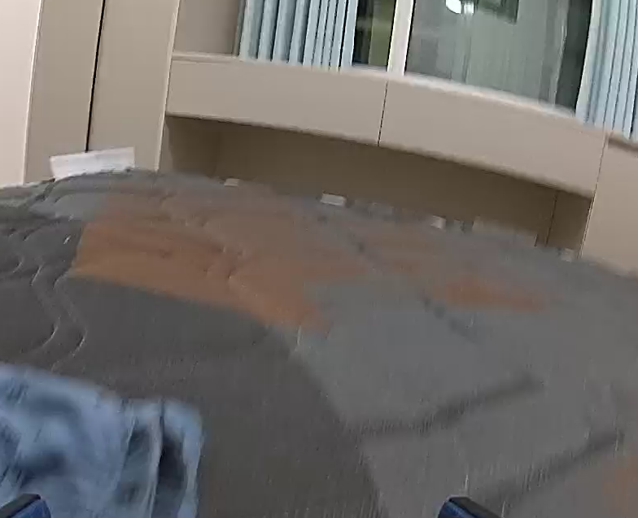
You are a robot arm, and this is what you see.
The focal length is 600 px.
i need the depth for the spot at pixel (x=129, y=210)
0.88 m
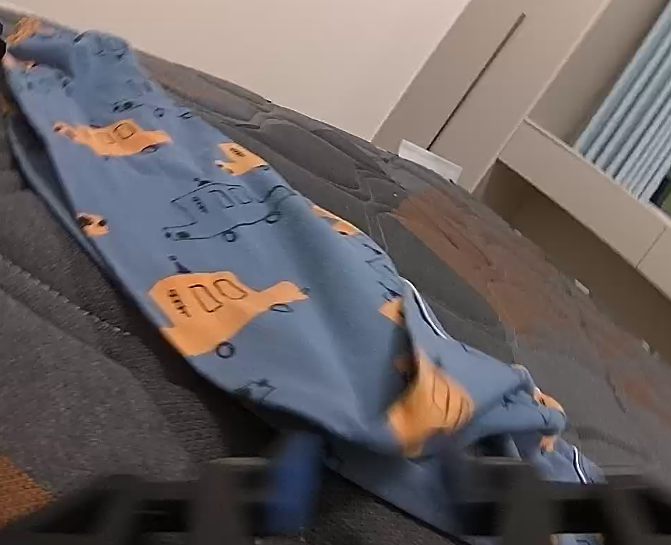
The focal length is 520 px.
i need the depth for the spot at pixel (x=582, y=449)
0.36 m
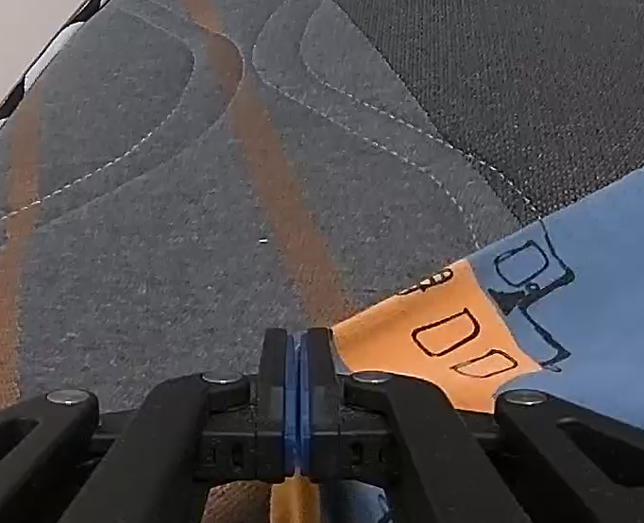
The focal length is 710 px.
i need the depth for the spot at pixel (x=249, y=320)
0.23 m
